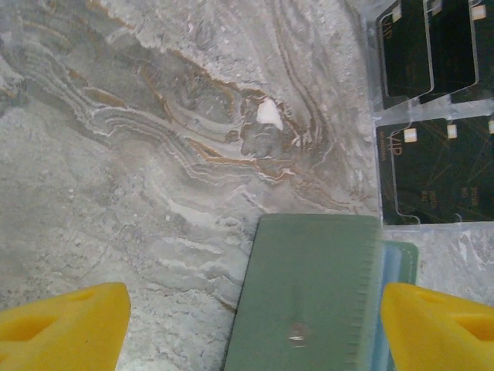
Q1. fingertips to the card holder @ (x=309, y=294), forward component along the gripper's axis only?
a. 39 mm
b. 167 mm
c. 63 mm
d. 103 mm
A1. a.

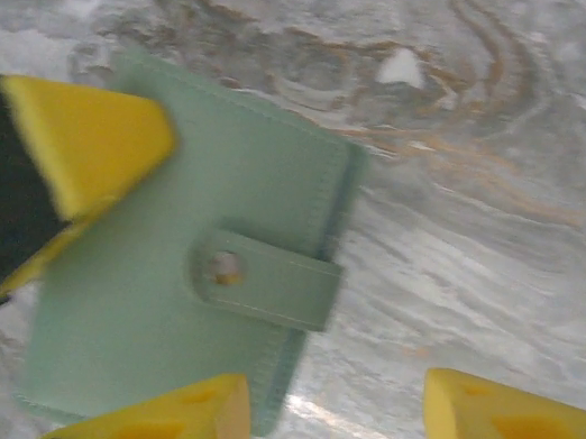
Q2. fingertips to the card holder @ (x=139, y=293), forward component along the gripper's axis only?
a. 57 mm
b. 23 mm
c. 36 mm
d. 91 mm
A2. c.

